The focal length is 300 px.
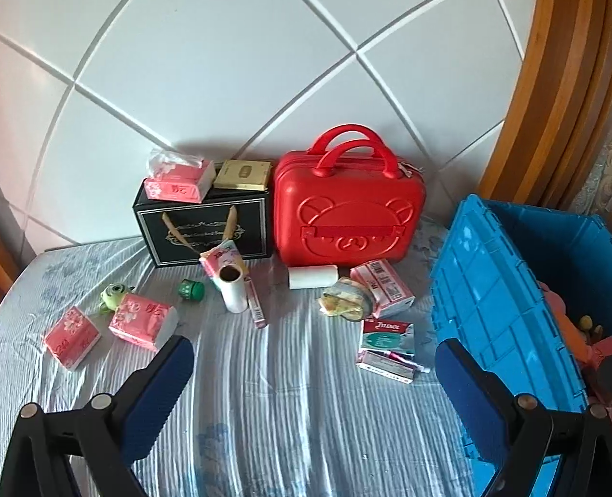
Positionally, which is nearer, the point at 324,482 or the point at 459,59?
the point at 324,482

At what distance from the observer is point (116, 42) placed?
378 millimetres

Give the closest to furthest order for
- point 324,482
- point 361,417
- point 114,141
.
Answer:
point 324,482, point 361,417, point 114,141

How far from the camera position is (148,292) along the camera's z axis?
23.02 inches

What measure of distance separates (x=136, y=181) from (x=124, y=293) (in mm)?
266

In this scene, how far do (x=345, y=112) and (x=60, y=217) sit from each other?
2.591 feet

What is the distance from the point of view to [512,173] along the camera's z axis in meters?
0.670

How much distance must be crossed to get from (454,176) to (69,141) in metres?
1.033

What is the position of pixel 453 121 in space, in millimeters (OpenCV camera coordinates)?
(384, -336, 659)

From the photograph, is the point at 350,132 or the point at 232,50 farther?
the point at 350,132

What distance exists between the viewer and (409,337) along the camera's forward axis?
53.3 centimetres

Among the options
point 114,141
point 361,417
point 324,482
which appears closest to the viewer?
point 324,482

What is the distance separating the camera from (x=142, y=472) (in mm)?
326

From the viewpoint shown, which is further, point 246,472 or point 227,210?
point 227,210

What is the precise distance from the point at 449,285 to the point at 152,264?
631 millimetres

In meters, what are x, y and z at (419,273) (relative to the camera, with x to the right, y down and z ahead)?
(0.273, 0.060, 0.677)

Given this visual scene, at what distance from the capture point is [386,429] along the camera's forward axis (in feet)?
1.376

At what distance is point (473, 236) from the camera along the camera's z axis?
0.369 m

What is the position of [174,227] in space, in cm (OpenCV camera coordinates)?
(-26.1, -4.3, 54.6)

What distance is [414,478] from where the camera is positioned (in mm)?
353

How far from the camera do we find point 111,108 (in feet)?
1.550

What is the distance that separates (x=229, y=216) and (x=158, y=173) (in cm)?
16.6

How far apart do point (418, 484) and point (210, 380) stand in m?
0.402
